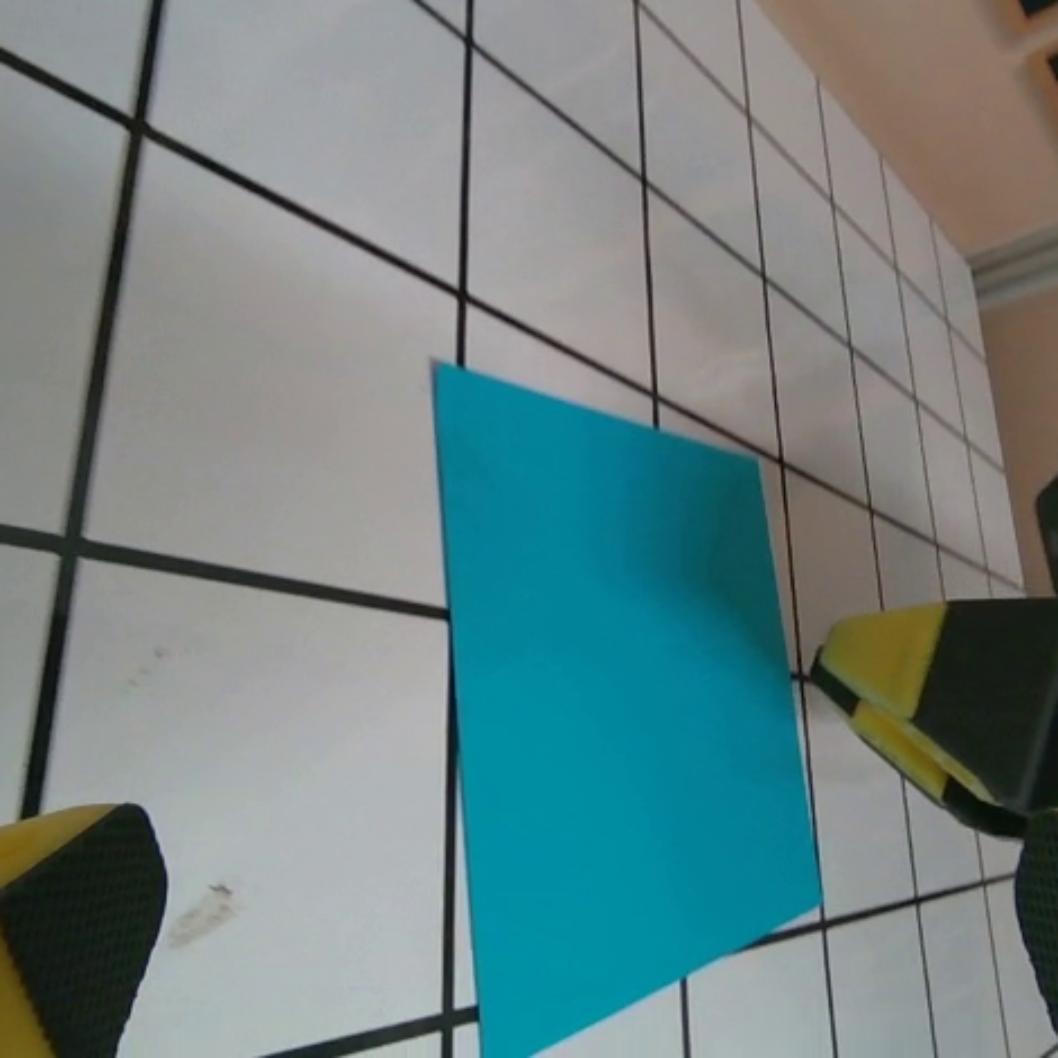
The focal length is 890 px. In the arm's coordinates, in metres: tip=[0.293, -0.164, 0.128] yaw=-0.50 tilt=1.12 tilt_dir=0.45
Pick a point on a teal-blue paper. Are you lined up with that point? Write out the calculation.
Teal-blue paper: pixel (638, 820)
Going straight down, the gripper lands at: (98, 851)
Error right in the picture: about 0.166 m
Error up in the picture: about 0.011 m
Picture right, in the arm's axes = (cos(yaw), sin(yaw)) = (cos(-0.50), sin(-0.50)) = (0.878, -0.479)
Picture up, in the arm's axes = (-sin(yaw), cos(yaw)) = (0.479, 0.878)
Move = error right * picture right + error up * picture up = 0.166 * (0.878, -0.479) + 0.011 * (0.479, 0.878) = (0.151, -0.070) m
Target = tip + move = (0.293, -0.164) + (0.151, -0.070) = (0.444, -0.234) m
Length of the move = sqrt(0.151^2 + (-0.070)^2) = 0.166 m
Lined up (within 0.02 m)? 0.166 >= 0.02, so no
